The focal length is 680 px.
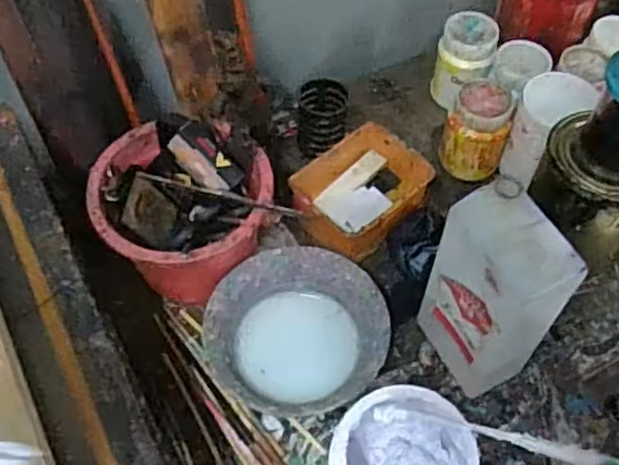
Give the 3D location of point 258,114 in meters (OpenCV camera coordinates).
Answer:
(-0.048, -0.112, 0.658)

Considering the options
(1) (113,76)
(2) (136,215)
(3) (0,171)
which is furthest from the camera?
(1) (113,76)

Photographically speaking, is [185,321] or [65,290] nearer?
[65,290]

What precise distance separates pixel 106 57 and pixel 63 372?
324mm

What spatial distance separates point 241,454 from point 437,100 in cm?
45.5

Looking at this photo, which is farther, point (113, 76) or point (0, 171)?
point (113, 76)

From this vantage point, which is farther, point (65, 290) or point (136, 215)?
point (136, 215)

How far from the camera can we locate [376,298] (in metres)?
0.605

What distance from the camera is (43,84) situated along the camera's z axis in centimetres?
64.0

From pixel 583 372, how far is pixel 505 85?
30.7cm

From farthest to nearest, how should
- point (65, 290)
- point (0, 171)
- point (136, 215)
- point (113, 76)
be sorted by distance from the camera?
point (113, 76) → point (136, 215) → point (0, 171) → point (65, 290)

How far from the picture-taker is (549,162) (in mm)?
606

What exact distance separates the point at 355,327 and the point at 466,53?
334 millimetres

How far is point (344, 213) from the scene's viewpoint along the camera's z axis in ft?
2.339

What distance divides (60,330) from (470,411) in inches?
14.12

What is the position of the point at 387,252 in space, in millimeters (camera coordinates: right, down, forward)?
(78, 20, 681)

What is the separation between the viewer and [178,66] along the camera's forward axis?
691mm

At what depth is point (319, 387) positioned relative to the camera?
0.620m

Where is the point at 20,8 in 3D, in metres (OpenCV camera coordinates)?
(-0.248, -0.193, 0.608)

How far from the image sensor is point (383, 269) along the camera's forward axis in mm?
678

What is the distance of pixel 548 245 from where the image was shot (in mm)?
456

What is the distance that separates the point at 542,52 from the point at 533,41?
1.8 centimetres

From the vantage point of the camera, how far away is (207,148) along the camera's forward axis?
0.562 metres
